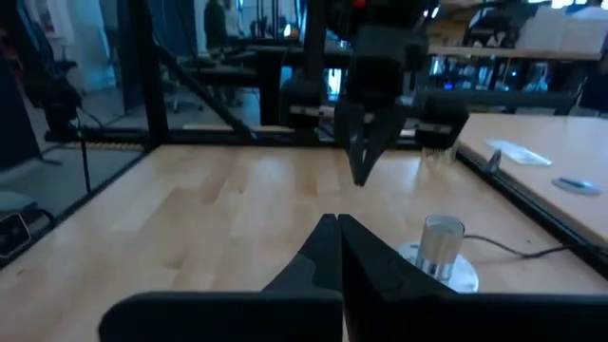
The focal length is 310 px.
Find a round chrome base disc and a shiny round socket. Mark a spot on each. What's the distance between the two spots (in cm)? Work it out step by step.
Round chrome base disc: pixel (463, 283), depth ≈ 33.8 cm
Shiny round socket: pixel (444, 227), depth ≈ 32.4 cm
Gap across the image ≈ 7.0 cm
Depth gap = 33.8 - 32.4 = 1.4 cm
Distance = sqrt(gap across the image^2 + depth gap^2) = sqrt(7.0^2 + 1.4^2) = 7.1 cm
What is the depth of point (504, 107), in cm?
225.4
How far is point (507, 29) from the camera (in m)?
2.192
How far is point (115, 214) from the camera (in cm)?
46.6
